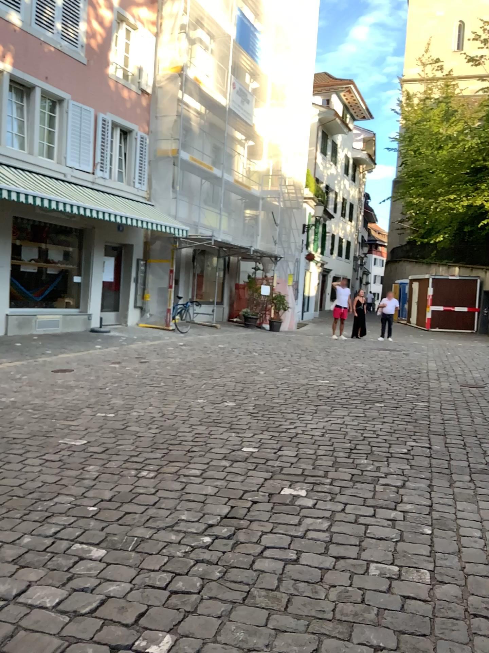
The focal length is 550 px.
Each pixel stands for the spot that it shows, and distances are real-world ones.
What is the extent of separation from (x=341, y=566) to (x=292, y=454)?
1.54 meters

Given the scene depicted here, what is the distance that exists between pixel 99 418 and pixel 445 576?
335cm

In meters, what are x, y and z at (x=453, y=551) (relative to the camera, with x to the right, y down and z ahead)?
(0.97, 1.07, 2.53)

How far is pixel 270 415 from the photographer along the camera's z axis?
16.4 ft

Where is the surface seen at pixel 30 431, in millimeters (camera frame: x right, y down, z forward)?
(-1743, 914, 4469)

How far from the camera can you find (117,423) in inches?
185

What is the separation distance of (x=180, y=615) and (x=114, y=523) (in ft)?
2.81

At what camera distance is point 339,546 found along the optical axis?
257 cm

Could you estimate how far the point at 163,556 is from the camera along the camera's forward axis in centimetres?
246

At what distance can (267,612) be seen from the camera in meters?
2.07

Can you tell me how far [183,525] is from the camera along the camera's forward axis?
2.77 metres

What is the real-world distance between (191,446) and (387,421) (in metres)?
1.82

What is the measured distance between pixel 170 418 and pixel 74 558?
246cm

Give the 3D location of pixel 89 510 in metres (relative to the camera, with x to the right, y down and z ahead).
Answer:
(-0.83, 1.03, 2.95)

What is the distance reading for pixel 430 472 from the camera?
11.8ft

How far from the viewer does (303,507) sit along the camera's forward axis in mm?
3008

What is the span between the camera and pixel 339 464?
3.72m
